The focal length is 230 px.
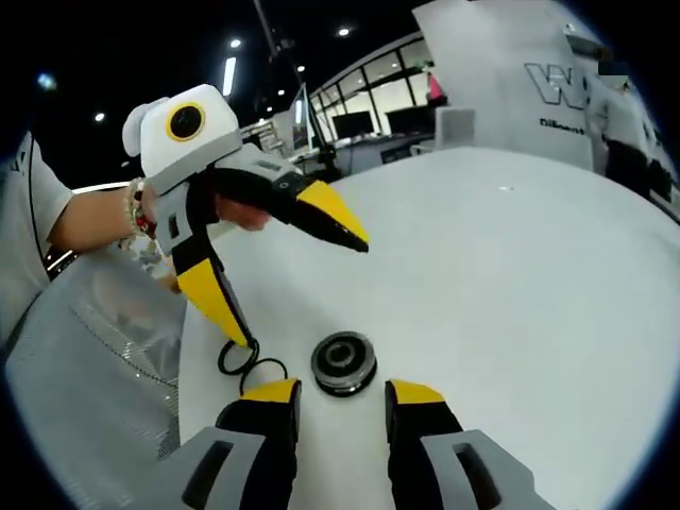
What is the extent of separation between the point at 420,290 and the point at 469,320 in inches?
2.12

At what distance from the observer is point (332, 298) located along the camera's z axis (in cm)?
21.4

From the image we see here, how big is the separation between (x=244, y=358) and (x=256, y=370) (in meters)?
0.02

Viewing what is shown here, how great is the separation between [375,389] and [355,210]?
1.068 feet

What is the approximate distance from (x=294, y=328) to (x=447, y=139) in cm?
167.3

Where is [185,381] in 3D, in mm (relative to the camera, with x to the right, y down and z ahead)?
(-155, 111, 160)

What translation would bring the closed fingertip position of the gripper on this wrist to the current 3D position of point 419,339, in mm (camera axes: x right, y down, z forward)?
(51, -12, 24)

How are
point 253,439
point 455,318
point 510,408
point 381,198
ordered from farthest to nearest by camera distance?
point 381,198 → point 455,318 → point 510,408 → point 253,439

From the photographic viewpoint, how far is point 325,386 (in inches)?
4.96

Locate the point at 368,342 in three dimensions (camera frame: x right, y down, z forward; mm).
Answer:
(16, 46, 136)

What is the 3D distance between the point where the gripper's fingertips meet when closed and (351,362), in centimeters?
0.6

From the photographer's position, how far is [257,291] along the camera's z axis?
259 millimetres

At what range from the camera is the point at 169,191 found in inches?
4.47

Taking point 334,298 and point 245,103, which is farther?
point 245,103

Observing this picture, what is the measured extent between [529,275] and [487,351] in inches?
3.91

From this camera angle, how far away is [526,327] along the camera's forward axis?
0.12 metres

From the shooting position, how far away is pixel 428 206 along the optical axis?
33.3cm

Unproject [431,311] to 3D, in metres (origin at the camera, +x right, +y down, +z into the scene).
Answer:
(0.070, 0.033, 0.166)

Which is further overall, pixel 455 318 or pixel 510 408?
pixel 455 318

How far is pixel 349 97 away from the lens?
3408mm

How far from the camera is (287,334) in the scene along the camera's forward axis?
189mm

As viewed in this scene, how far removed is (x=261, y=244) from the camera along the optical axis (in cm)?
38.6

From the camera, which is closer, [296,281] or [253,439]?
[253,439]

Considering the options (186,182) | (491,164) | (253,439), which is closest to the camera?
(253,439)

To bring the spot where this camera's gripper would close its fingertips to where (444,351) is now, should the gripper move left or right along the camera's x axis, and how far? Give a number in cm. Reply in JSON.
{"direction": "right", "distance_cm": 6.5}

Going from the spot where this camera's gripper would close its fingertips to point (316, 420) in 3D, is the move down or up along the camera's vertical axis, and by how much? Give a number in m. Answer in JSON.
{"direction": "down", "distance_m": 0.033}

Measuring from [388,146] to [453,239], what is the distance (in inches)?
78.82
